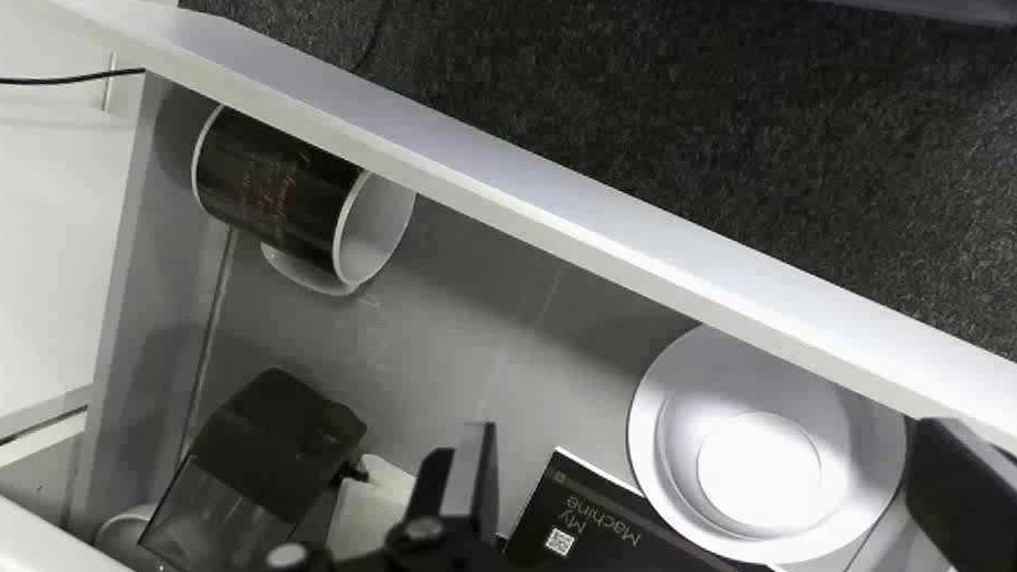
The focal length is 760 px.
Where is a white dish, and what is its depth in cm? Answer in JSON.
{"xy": [764, 447], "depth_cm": 44.9}
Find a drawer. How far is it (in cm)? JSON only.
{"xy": [543, 282], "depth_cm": 48.9}
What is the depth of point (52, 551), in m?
0.437
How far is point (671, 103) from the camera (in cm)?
110.7
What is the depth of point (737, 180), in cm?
111.1
